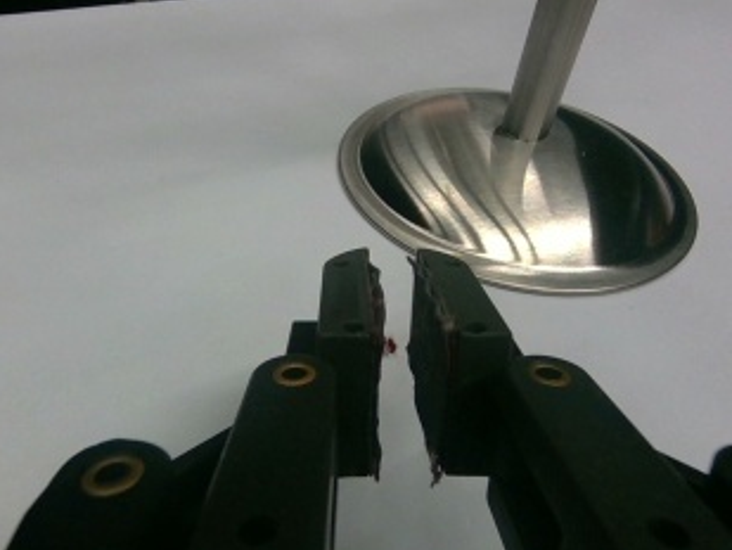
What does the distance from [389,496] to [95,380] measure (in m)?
0.084

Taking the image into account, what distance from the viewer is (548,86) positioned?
7.68 inches

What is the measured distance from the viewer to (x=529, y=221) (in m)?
0.194

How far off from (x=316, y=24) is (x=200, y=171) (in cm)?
17.9

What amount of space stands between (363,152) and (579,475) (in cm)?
18.0

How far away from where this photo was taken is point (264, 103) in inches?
9.98

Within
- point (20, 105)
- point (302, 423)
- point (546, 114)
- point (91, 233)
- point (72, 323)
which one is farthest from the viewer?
point (20, 105)

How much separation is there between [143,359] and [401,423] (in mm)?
74

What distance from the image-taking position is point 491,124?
23.7 cm

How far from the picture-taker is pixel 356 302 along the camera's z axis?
0.281 ft

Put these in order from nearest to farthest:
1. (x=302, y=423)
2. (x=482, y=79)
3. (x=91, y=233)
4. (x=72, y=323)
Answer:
(x=302, y=423) → (x=72, y=323) → (x=91, y=233) → (x=482, y=79)

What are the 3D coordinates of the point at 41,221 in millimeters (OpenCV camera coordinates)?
(-116, -19, 178)

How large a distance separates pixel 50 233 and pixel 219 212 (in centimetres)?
5.8

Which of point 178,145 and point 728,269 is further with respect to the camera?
point 178,145

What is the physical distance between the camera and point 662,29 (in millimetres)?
379

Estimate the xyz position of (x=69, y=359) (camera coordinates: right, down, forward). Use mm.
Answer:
(-83, 24, 140)

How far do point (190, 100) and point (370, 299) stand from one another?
0.676 ft

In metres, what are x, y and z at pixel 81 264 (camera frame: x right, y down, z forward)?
(-0.094, -0.004, 0.166)

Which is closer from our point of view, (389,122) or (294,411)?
(294,411)

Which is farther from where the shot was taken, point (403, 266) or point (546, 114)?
point (546, 114)

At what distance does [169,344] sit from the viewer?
0.146 meters

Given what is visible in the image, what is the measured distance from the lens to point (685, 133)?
0.266 m

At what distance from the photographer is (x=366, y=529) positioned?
0.380 feet
